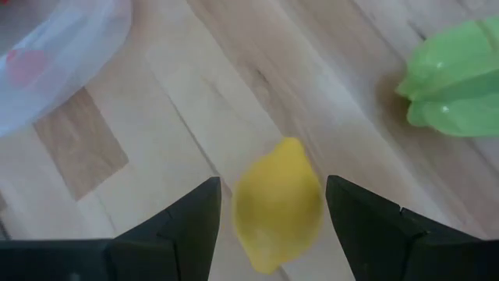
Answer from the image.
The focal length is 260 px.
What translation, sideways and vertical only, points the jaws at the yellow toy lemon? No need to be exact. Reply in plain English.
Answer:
0 cm to the right and 1 cm down to line up with the yellow toy lemon.
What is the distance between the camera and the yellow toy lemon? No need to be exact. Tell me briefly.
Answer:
Close to 11 cm.
